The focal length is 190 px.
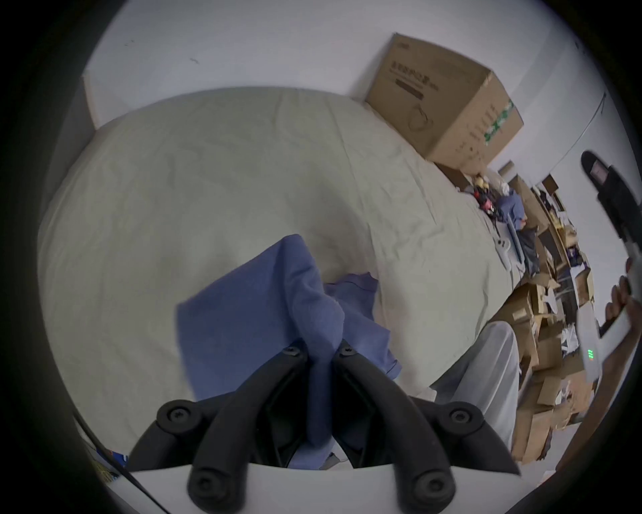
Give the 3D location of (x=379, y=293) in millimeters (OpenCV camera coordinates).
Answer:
(94, 58, 295)

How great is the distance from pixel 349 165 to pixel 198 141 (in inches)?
15.46

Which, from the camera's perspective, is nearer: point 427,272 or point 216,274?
point 216,274

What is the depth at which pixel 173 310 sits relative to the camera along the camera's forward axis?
0.197 m

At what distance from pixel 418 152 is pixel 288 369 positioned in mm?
867

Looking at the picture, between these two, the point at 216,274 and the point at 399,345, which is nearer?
the point at 216,274

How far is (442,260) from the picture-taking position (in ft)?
1.247

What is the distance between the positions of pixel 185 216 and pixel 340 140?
455mm

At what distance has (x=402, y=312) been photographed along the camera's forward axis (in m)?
0.293

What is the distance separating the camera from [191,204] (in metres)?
0.273

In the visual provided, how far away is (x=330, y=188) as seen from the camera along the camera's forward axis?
0.374 metres

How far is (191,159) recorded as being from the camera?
12.52 inches

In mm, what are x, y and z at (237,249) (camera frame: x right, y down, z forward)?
(-124, -12, 264)

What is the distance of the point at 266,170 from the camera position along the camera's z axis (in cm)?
35.1

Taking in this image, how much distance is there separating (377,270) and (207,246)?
277 millimetres

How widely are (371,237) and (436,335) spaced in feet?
0.738

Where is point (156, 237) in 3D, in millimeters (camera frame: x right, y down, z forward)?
(-269, -33, 230)

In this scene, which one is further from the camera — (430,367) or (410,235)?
(410,235)

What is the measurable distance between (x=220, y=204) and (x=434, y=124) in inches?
31.37

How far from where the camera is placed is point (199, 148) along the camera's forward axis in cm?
33.9

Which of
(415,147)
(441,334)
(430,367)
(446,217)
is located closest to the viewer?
(430,367)

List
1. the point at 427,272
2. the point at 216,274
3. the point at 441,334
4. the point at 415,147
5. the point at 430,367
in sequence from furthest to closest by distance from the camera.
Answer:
the point at 415,147 > the point at 427,272 > the point at 441,334 > the point at 430,367 > the point at 216,274

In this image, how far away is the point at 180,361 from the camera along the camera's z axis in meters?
0.172
